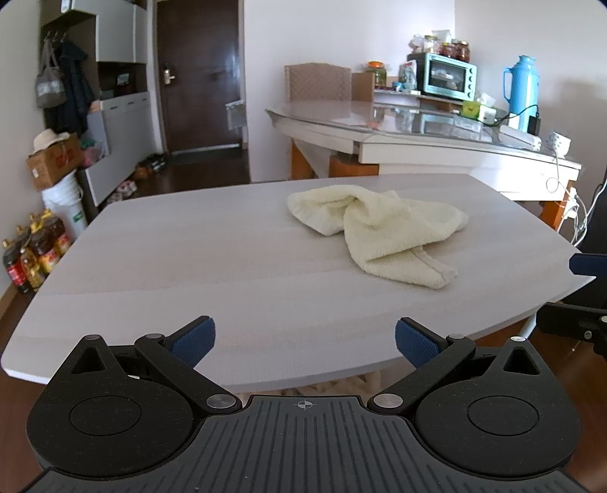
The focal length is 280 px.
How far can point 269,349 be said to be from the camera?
0.674ft

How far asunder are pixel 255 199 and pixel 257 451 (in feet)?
1.395

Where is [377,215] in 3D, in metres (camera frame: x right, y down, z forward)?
(0.078, -0.038, 0.296)

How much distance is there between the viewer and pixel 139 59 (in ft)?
7.083

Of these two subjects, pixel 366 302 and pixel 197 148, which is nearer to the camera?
pixel 366 302

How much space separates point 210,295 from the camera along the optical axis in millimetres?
256

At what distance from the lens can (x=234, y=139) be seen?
10.535ft

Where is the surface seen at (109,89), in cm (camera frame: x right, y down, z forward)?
(-205.1, -169.7, 208.9)

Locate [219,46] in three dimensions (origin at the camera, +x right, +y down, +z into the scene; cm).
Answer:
(-99.8, -239.9, 258.2)

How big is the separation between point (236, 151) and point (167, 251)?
3061 mm

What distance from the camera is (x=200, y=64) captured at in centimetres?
267.2

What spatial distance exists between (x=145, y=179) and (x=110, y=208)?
2.446m

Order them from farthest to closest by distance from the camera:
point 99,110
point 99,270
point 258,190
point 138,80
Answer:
point 138,80
point 99,110
point 258,190
point 99,270

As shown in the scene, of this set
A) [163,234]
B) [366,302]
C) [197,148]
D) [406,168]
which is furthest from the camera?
[197,148]

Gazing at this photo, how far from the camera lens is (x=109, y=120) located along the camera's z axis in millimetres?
1805

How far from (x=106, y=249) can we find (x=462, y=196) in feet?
1.942

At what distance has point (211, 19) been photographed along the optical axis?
2.367 meters

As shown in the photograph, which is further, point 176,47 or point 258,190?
point 176,47

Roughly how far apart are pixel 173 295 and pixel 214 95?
339.6 centimetres

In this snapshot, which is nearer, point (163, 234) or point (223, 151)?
point (163, 234)

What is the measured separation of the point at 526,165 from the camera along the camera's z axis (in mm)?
580

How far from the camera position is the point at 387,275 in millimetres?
275

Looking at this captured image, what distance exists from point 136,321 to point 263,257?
0.150 m
